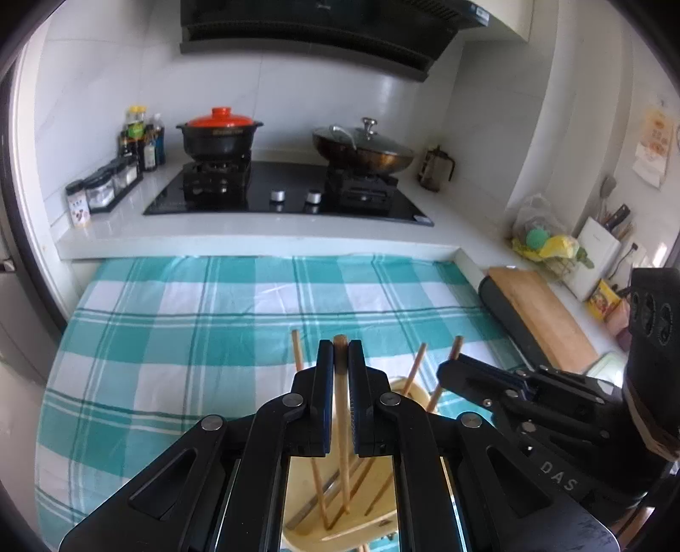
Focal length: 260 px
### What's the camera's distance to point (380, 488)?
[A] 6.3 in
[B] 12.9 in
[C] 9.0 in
C

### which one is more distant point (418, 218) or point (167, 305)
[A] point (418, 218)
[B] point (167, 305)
A

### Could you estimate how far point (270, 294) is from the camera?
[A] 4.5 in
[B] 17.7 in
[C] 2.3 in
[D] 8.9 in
B

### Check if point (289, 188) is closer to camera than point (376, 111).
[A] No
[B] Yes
B

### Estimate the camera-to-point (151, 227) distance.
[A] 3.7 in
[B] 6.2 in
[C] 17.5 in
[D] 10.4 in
C

